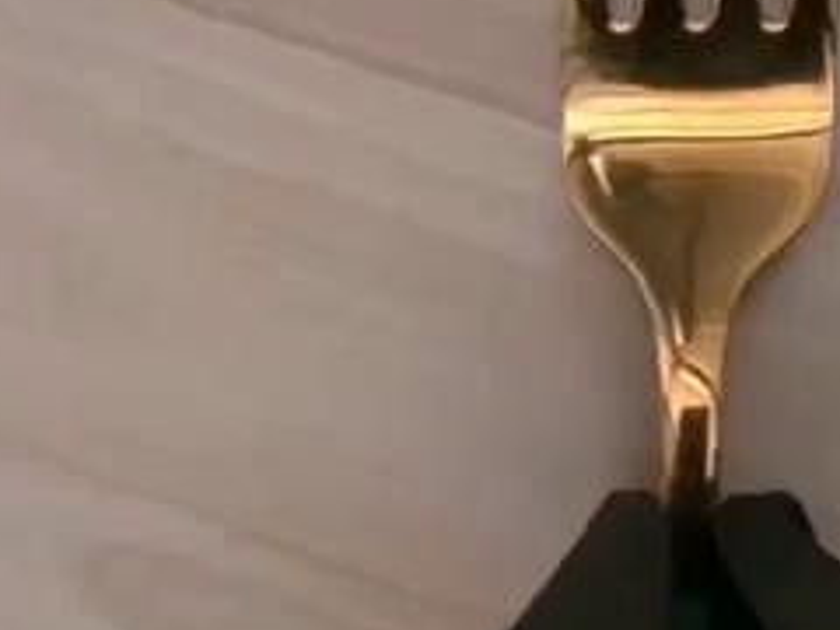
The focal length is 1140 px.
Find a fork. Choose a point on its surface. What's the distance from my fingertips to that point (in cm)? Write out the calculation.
Where the fingertips would meet: pixel (693, 539), depth ~ 10.9 cm
Fork: pixel (701, 99), depth ~ 10.3 cm
Ahead = object depth - fingertip depth = 10.3 - 10.9 = -0.6 cm
Right of the fingertips ~ 0.0 cm
Down from the fingertips ~ -4.1 cm
Straight-line distance = sqrt(ahead**2 + right**2 + down**2) = sqrt((-0.6)**2 + 0.0**2 + (-4.1)**2) = 4.1 cm
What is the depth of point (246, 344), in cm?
10.9
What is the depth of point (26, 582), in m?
0.112
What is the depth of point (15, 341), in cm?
11.1
